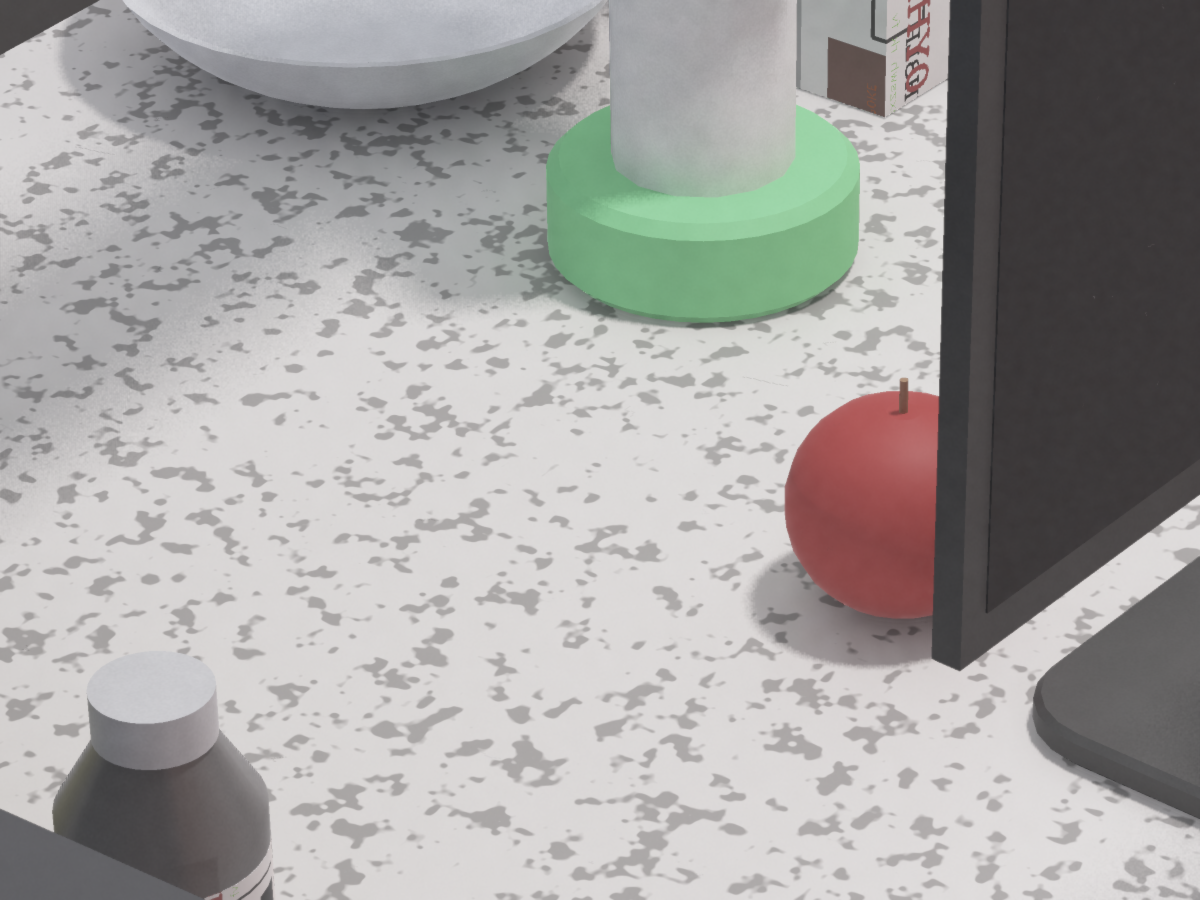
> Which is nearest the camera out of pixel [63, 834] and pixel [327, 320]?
pixel [63, 834]
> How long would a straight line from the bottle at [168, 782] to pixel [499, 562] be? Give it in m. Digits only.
0.263
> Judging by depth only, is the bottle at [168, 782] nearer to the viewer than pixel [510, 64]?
Yes.
